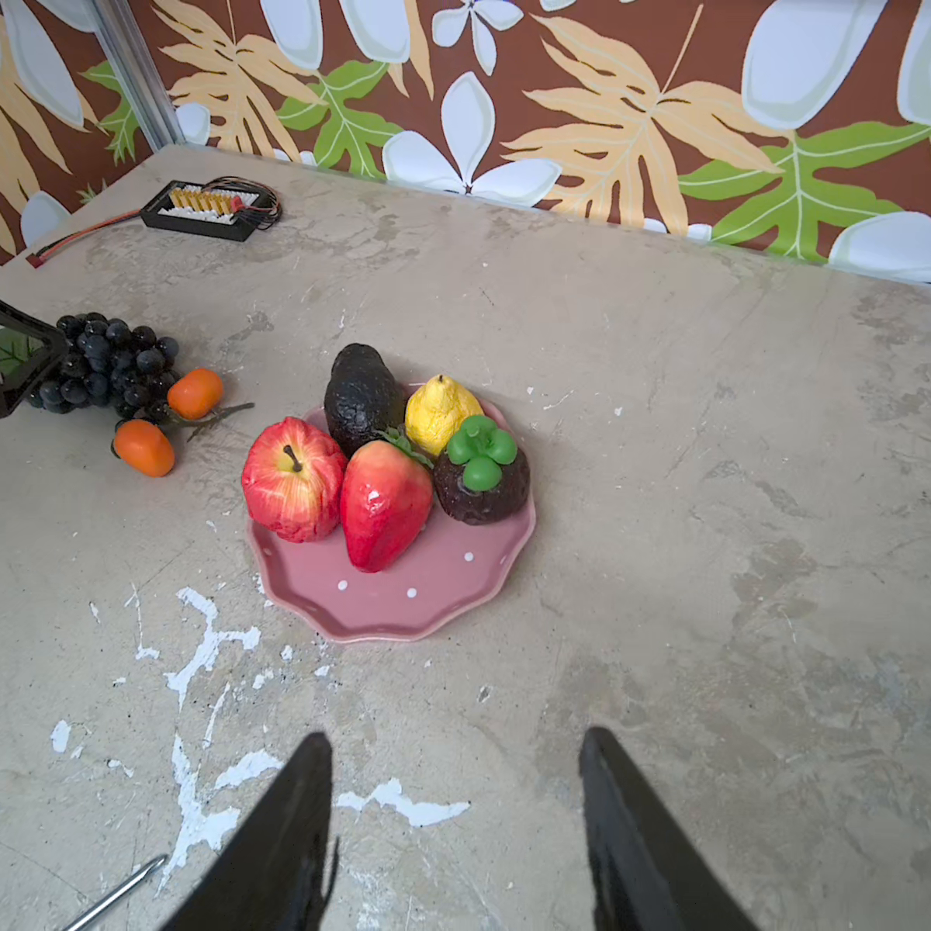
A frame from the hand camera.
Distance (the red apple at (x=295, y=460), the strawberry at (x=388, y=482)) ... 58 mm
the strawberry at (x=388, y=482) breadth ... 57 mm
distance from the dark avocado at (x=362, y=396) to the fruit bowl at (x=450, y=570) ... 124 mm
